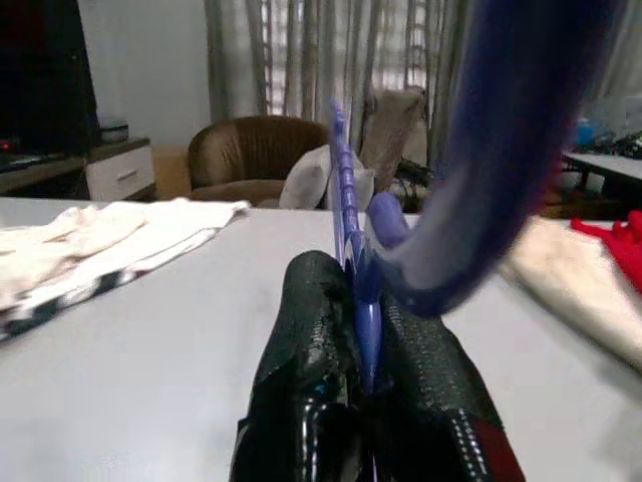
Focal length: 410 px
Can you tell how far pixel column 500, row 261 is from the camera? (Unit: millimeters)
73 millimeters, roughly.

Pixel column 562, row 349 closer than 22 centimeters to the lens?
no

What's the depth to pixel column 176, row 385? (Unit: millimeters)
It's 298 millimeters away.

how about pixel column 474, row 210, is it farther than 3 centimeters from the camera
yes

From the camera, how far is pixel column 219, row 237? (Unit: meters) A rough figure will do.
Close to 0.57 meters.

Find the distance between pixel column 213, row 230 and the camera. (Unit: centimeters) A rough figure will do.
Roughly 57 centimeters from the viewpoint.

